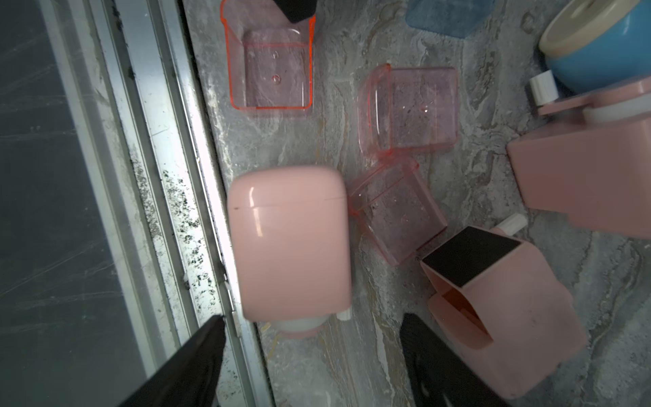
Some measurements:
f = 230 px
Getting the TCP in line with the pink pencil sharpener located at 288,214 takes 0.013 meters to the left and 0.035 meters up.
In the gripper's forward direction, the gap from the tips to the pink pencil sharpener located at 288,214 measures 0.028 meters.
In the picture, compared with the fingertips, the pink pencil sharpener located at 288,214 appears higher.
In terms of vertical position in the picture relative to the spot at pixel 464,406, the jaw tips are further up.
